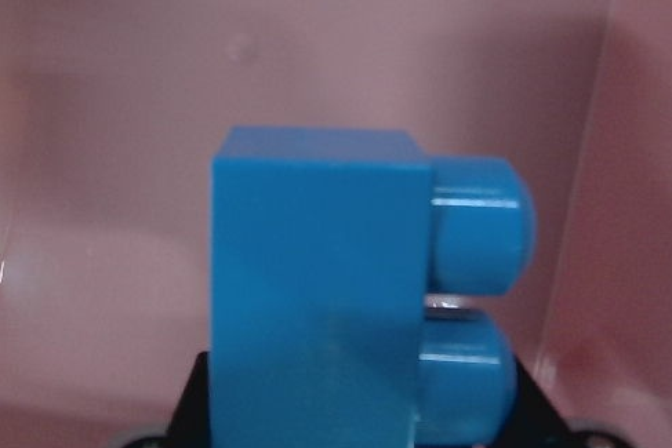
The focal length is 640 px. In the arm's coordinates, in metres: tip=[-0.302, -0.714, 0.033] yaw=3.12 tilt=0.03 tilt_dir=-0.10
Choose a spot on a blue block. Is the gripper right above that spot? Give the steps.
Blue block: pixel (320, 295)
Spot straight below the gripper: (354, 323)
Offset right in the picture ~ -0.009 m
Offset up in the picture ~ 0.039 m
Picture right, in the arm's axes = (cos(yaw), sin(yaw)) = (cos(3.12), sin(3.12)) = (-1.000, 0.022)
Picture up, in the arm's axes = (-sin(yaw), cos(yaw)) = (-0.022, -1.000)
Move = offset right * picture right + offset up * picture up = -0.009 * (-1.000, 0.022) + 0.039 * (-0.022, -1.000) = (0.008, -0.039) m
Target = tip + move = (-0.302, -0.714) + (0.008, -0.039) = (-0.294, -0.753) m
Distance to move = sqrt(0.008**2 + (-0.039)**2) = 0.040 m
Lined up (within 0.02 m)? 0.040 >= 0.02, so no
